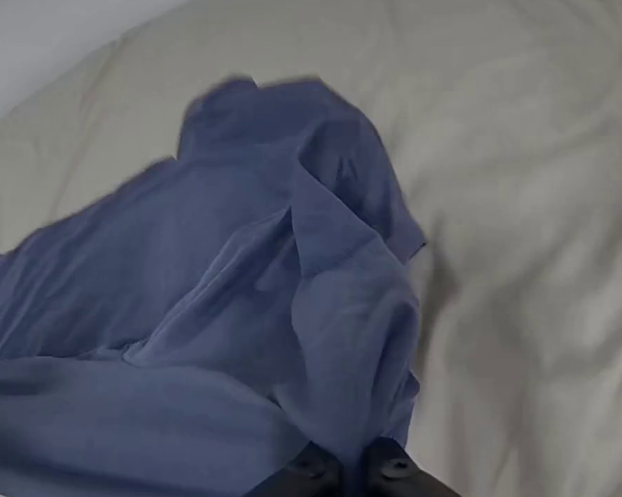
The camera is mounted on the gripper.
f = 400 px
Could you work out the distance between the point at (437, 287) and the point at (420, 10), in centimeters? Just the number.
41.1
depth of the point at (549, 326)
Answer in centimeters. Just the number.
21.6
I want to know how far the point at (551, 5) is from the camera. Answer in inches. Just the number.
15.2
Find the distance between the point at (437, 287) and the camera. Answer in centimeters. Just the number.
26.0
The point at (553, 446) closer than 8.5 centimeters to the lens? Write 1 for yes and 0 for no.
0
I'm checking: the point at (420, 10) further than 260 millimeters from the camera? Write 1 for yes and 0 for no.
1
